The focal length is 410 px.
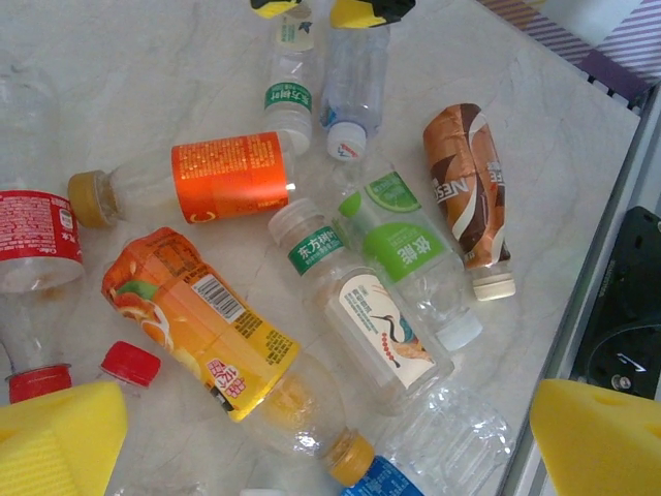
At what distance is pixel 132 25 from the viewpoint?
376mm

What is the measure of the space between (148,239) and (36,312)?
85mm

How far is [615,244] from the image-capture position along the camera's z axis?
40.1cm

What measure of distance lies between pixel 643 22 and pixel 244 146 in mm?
512

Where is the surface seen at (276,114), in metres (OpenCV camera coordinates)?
(-0.039, -0.108, 0.324)

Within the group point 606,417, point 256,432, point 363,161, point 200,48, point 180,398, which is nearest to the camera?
point 606,417

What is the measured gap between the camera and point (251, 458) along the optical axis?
0.28 meters

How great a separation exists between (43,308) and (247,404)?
0.495ft

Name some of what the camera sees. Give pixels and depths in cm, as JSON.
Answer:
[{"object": "bird label", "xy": [377, 331], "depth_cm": 26.4}, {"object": "green-label bottle", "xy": [408, 253], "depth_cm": 29.0}, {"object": "brown bottle", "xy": [465, 190], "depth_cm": 32.7}, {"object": "orange juice bottle", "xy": [197, 331], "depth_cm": 24.2}, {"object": "orange-label bottle", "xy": [222, 179], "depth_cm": 27.9}]

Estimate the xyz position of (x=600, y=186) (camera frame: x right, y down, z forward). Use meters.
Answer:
(0.293, -0.067, 0.426)

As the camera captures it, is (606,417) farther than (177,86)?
No

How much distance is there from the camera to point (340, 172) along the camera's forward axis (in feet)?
1.20

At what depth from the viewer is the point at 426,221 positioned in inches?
11.95

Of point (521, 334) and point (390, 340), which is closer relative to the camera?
point (390, 340)

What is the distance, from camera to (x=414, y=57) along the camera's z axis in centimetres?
43.5

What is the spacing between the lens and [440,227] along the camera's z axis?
0.37 metres

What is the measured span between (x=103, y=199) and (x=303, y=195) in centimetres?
15.3

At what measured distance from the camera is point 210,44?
38.6cm
